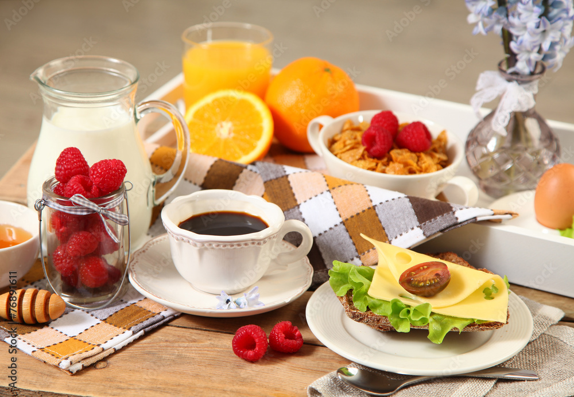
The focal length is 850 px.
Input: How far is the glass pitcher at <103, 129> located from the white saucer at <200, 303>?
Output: 0.176 m.
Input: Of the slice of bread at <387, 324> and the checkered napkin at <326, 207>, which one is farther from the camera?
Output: The checkered napkin.
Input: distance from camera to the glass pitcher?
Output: 0.743 m.
